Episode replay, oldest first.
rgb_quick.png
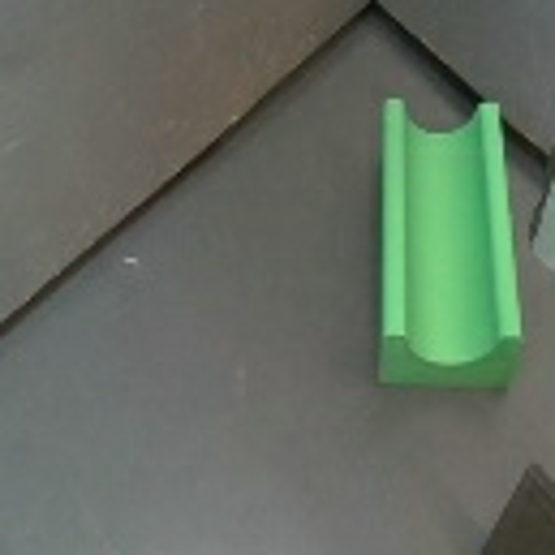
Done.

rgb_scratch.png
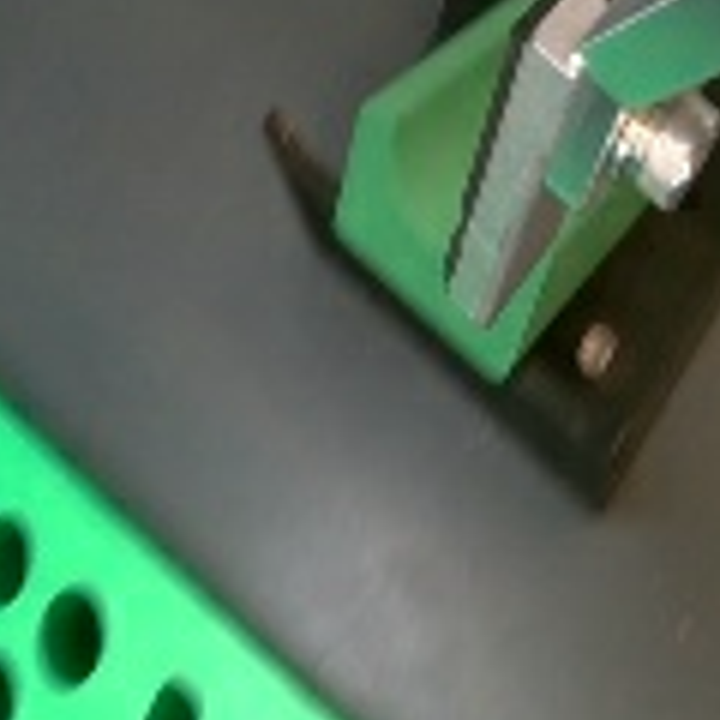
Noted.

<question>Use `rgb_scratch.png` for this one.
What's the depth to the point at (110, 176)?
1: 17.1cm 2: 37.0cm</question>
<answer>2</answer>
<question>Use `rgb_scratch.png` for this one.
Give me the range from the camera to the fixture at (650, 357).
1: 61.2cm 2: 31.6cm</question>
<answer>2</answer>
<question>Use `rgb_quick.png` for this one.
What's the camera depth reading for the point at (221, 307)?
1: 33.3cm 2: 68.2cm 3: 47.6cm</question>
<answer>1</answer>
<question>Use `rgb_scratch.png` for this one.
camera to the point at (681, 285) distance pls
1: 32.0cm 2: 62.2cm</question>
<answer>1</answer>
